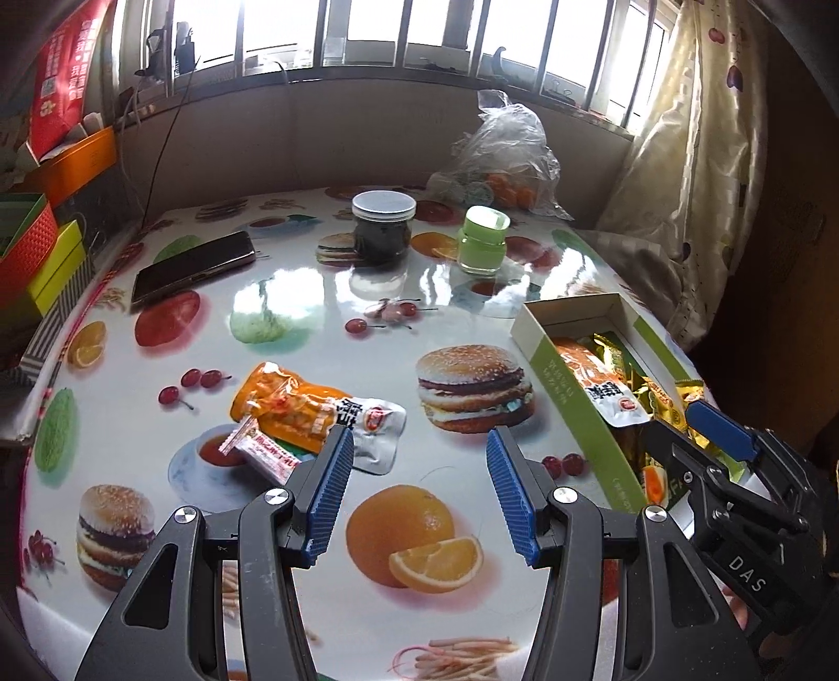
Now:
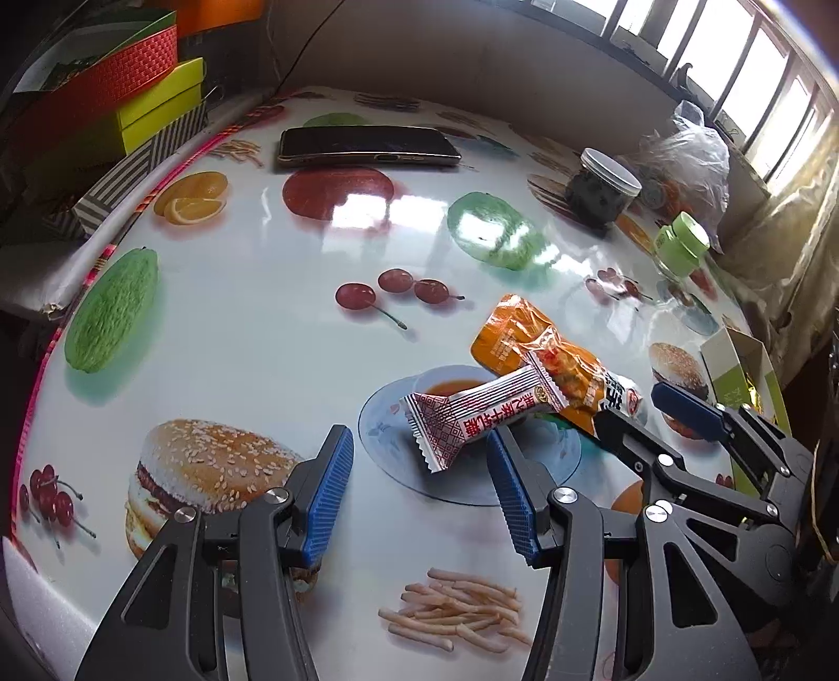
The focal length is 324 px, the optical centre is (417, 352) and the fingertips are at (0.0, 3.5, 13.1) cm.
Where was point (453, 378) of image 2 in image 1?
[216, 434]
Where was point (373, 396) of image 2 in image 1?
[174, 455]
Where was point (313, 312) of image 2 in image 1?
[147, 411]
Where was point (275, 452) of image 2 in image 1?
[133, 494]
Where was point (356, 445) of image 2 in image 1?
[167, 485]
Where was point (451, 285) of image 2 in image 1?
[224, 370]
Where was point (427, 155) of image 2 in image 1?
[227, 262]
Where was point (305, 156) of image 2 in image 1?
[146, 296]
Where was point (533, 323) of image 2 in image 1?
[273, 381]
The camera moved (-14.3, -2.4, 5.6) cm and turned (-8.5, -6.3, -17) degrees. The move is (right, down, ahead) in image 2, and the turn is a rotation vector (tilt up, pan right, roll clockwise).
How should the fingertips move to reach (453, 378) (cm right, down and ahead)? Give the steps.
Match in image 1: (216, 434)
Lens distortion: too large to triangulate
Depth: about 15.4 cm
Right of the camera = (x - centre x) * depth / focal length = (453 - 417) * 15.4 / 324 = 1.7 cm
Down from the camera = (y - centre y) * depth / focal length = (378 - 352) * 15.4 / 324 = 1.2 cm
From the fingertips = (right, down, depth) - fingertips = (1.7, 1.2, 15.4) - (0.0, 3.5, 13.1) = (1.7, -2.3, 2.3) cm
Between the fingers? no
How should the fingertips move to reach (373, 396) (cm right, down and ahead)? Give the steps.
Match in image 1: (174, 455)
Lens distortion: too large to triangulate
Depth: about 14.1 cm
Right of the camera = (x - centre x) * depth / focal length = (373 - 417) * 14.1 / 324 = -1.9 cm
Down from the camera = (y - centre y) * depth / focal length = (396 - 352) * 14.1 / 324 = 1.9 cm
From the fingertips = (right, down, depth) - fingertips = (-1.9, 1.9, 14.1) - (0.0, 3.5, 13.1) = (-1.9, -1.6, 1.0) cm
Between the fingers? maybe
